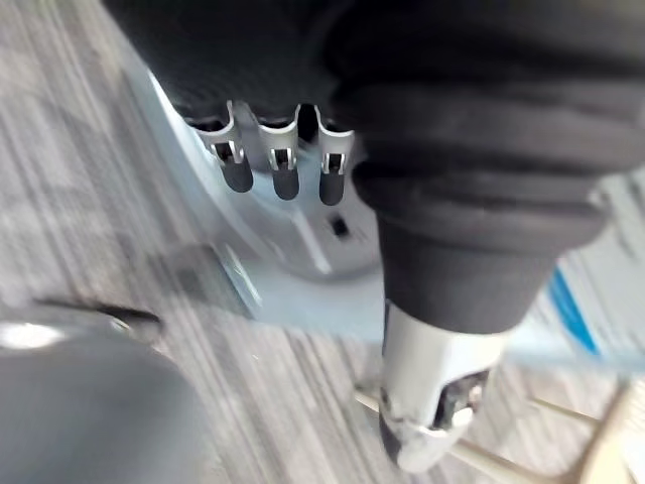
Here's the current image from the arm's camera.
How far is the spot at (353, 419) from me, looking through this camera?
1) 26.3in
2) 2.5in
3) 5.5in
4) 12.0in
1)
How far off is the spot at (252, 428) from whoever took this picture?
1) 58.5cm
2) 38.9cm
1)
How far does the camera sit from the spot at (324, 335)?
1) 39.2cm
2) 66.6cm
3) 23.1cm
2)
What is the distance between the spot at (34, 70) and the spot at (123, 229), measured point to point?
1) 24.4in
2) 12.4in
2)
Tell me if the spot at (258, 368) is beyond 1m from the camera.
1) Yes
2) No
2)
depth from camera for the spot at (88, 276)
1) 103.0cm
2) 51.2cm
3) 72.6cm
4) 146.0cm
2)
